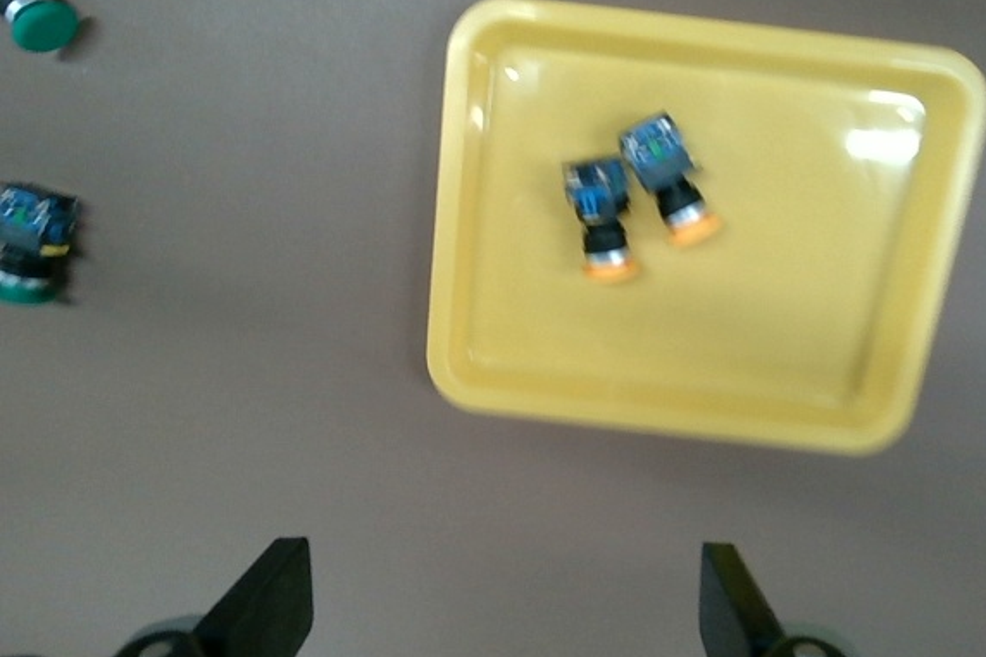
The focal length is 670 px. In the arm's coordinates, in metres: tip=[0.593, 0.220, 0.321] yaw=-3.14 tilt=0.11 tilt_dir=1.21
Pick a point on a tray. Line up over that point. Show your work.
Tray: pixel (793, 330)
Going straight down, the gripper lands at: (553, 303)
Offset right in the picture: about 0.170 m
Offset up in the picture: about -0.019 m
Picture right, in the arm's axes = (cos(yaw), sin(yaw)) = (cos(-3.14), sin(-3.14)) = (-1.000, -0.002)
Picture up, in the arm's axes = (-sin(yaw), cos(yaw)) = (0.002, -1.000)
Move = offset right * picture right + offset up * picture up = 0.170 * (-1.000, -0.002) + (-0.019) * (0.002, -1.000) = (-0.170, 0.019) m
Target = tip + move = (0.593, 0.220) + (-0.170, 0.019) = (0.423, 0.239) m
Distance to move = sqrt((-0.170)^2 + 0.019^2) = 0.171 m
Lined up to begin with (within 0.02 m)? 0.171 >= 0.02, so no
